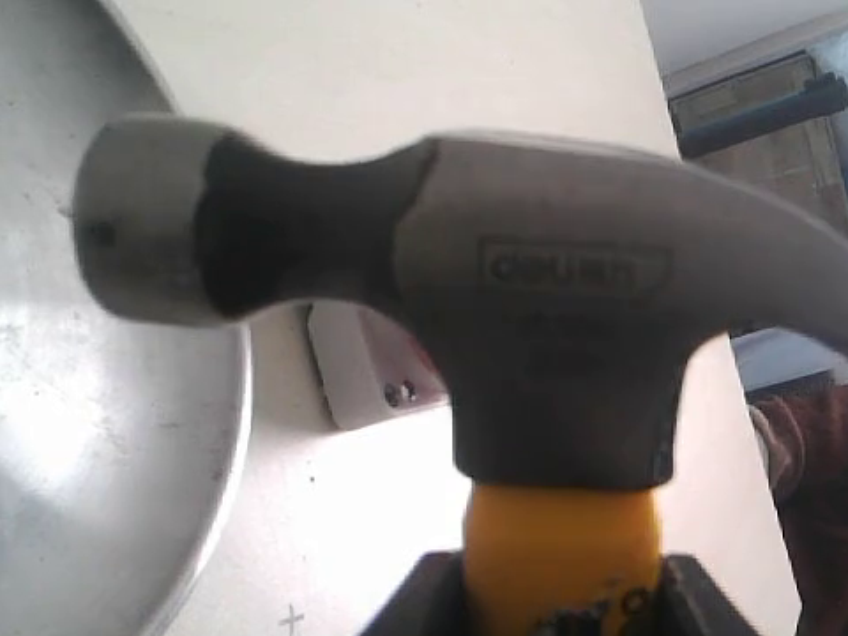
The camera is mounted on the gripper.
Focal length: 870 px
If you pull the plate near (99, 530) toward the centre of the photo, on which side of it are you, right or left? right
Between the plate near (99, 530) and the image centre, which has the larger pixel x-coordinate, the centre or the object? the centre
